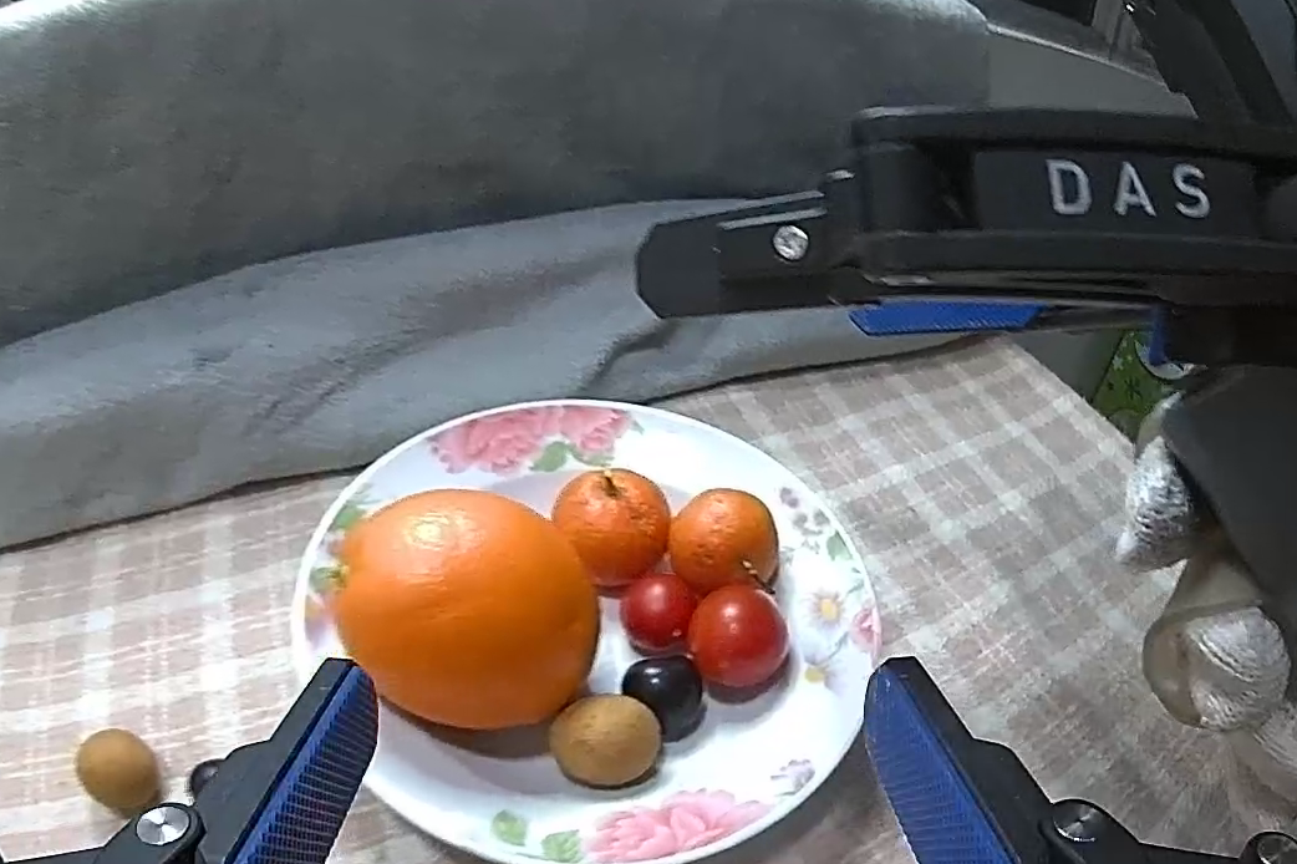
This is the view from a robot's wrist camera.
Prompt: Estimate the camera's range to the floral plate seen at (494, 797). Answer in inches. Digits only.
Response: 7

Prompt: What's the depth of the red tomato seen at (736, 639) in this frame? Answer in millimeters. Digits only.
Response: 217

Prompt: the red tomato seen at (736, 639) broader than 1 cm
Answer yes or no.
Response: yes

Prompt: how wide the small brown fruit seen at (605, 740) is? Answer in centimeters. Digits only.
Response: 3

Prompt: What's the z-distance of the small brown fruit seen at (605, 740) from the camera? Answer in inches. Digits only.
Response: 8

